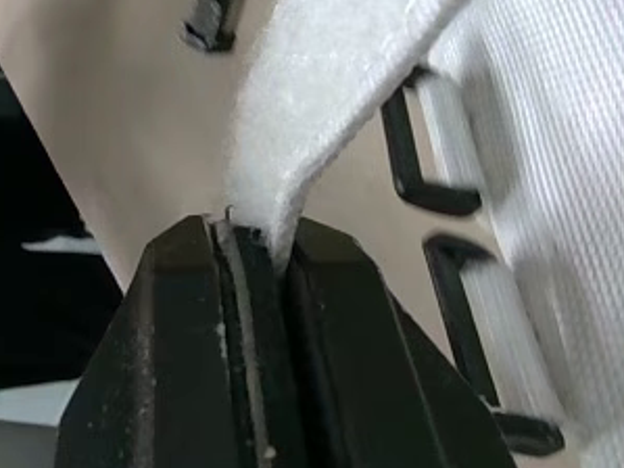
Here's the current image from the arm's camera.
How far is it from the spot at pixel [466, 195] over to the spot at pixel [526, 178]? (in centimeters) Digits only. 1.3
From the camera, how far is the spot at pixel [466, 195]? (in centimeters) Digits only. 18.2
More than 30 cm between the camera and the spot at pixel [593, 130]? True or false? False.
Depth to the spot at pixel [526, 178], please. (in centimeters) Digits only. 17.5
whats closer to the camera the spot at pixel [399, 329] or the spot at pixel [128, 228] spot at pixel [399, 329]
Distance to the spot at pixel [516, 53] exceeds distance to the spot at pixel [360, 55] by how much? (in centimeters) Digits only. 10.5
How far are the spot at pixel [399, 329] and the spot at pixel [593, 130] from each other? (in centimeters) Digits only. 10.4
how far is the spot at pixel [516, 53] from the spot at pixel [128, 228] in real life
(in centimeters) Digits only. 16.8
